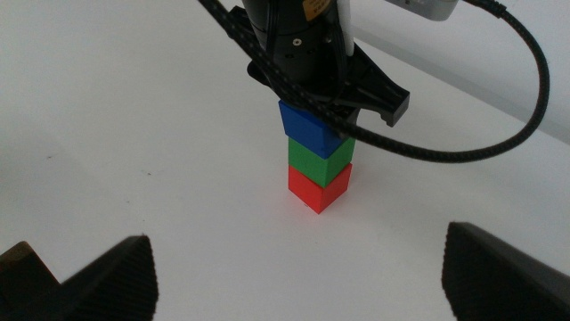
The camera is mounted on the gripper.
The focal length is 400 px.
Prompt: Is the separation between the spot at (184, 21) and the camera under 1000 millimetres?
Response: yes

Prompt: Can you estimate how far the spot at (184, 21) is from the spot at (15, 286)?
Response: roughly 450 millimetres

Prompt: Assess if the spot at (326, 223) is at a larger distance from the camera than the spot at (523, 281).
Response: yes

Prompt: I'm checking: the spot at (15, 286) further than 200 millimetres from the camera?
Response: yes

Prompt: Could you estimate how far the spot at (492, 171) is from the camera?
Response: roughly 489 millimetres

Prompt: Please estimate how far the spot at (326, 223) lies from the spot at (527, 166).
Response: roughly 266 millimetres

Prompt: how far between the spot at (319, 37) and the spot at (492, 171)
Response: roughly 347 millimetres

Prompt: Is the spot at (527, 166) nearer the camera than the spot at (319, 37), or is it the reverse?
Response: the spot at (319, 37)

